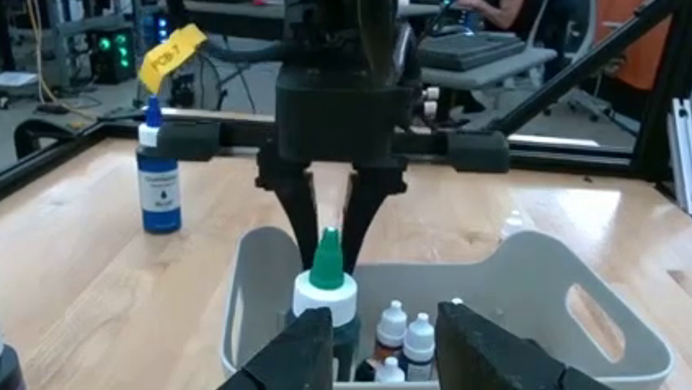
(1) Say the depth of the spot at pixel (64, 92). A rough figure will do. Answer in a sentence.
Solution: The spot at pixel (64, 92) sits 12 ft from the camera.
(2) Given the bigger green bottle located at (325, 294) and the spot at pixel (614, 163), return the one closer to the camera. Answer in a sentence.
Solution: From the camera's viewpoint, the closer of the bigger green bottle located at (325, 294) and the spot at pixel (614, 163) is the bigger green bottle located at (325, 294).
(3) From this vantage point, how far off is the spot at pixel (7, 22)? A rough figure will do. Answer in a sentence.
Solution: The range from the camera to the spot at pixel (7, 22) is 12 ft.
(4) Checking: how far is the spot at pixel (5, 92) from my camera right now? A rough figure will do. Answer in a sentence.
Solution: Measured from the camera, the spot at pixel (5, 92) is 11 ft away.
(5) Find the distance between the spot at pixel (5, 92) and the bigger green bottle located at (325, 294). A rough figure will do. Answer in a sentence.
Solution: The distance of the spot at pixel (5, 92) from the bigger green bottle located at (325, 294) is about 13 ft.
